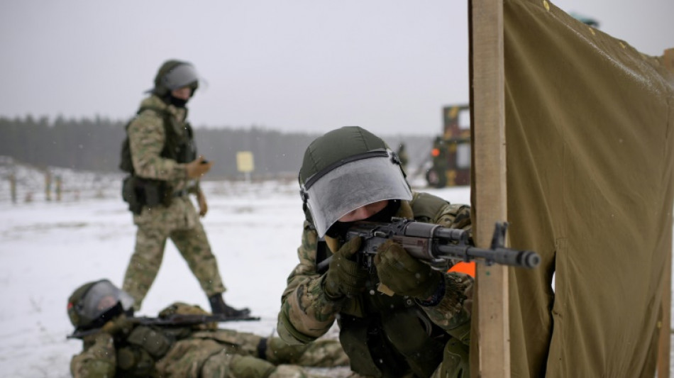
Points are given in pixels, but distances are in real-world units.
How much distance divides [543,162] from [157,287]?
17.0 feet

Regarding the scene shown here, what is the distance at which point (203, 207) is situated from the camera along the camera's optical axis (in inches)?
195

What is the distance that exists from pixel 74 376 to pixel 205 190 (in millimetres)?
25460

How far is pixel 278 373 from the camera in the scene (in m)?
2.92

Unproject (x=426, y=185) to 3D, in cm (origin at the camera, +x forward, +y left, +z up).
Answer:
(1620, -283, 11)

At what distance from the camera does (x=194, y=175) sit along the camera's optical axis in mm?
4254

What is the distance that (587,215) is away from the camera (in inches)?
72.1

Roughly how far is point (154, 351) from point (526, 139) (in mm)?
2630

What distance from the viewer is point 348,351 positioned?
86.1 inches

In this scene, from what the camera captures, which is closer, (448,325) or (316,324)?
(448,325)

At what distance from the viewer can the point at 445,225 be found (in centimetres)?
187

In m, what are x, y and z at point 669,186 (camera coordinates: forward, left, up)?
(2.57, -1.67, 0.01)

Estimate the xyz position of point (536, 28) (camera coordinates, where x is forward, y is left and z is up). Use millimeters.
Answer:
(1542, -604, 487)

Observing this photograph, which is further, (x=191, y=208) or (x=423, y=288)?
(x=191, y=208)

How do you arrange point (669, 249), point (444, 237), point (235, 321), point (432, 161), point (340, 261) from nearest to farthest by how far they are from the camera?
point (444, 237) < point (340, 261) < point (669, 249) < point (235, 321) < point (432, 161)

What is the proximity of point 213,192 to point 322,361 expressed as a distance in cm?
2163

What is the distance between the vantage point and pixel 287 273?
6.14m

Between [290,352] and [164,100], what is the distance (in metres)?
2.46

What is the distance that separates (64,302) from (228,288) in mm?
1672

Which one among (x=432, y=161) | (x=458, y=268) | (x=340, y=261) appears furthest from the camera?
(x=432, y=161)

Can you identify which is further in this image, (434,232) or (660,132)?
(660,132)

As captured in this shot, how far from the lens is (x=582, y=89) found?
1784 millimetres

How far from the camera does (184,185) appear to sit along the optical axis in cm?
445
